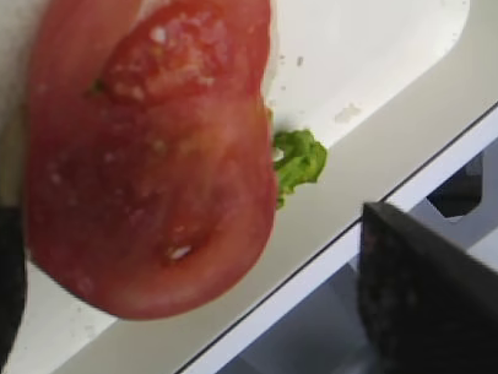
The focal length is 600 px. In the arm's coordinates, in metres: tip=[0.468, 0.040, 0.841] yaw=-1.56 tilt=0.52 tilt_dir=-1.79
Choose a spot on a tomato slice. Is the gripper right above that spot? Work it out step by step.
Tomato slice: pixel (151, 191)
Where the gripper would land: (144, 190)
Gap right in the image ≈ 0.002 m
Gap up in the image ≈ -0.001 m
Image right, in the arm's axes = (cos(yaw), sin(yaw)) = (cos(-1.56), sin(-1.56)) = (0.011, -1.000)
Image up, in the arm's axes = (-sin(yaw), cos(yaw)) = (1.000, 0.011)
Move = gap right × image right + gap up × image up = 0.002 × (0.011, -1.000) + (-0.001) × (1.000, 0.011) = (-0.001, -0.002) m
Target = tip + move = (0.468, 0.040) + (-0.001, -0.002) = (0.467, 0.038) m
Distance to move = √((-0.001)² + (-0.002)²) = 0.002 m
Lined up (within 0.02 m)? 0.002 < 0.02, so yes
